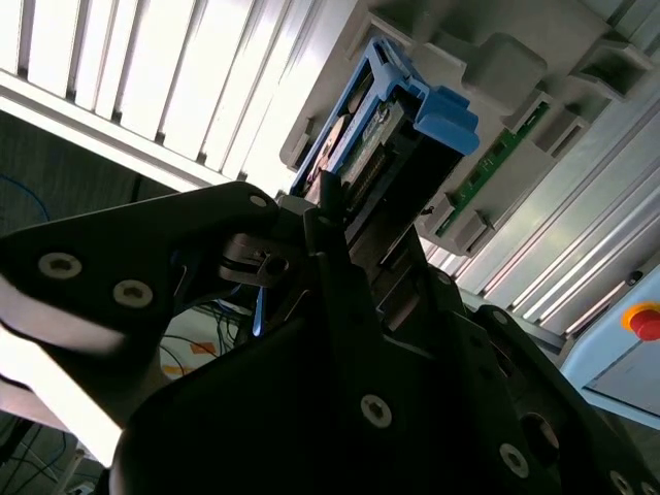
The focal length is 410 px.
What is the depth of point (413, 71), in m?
0.152
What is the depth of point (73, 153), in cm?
125.5
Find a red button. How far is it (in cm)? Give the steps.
Location: (645, 324)
Edge pixels: (645, 310), (645, 340)
Apparent size = 340 - 310 = 30 px
Actual size ~ 2.8 cm
Depth = focal length * actual size / apparent size = 410 * 2.8 / 30 = 38.3 cm
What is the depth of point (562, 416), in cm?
9.6
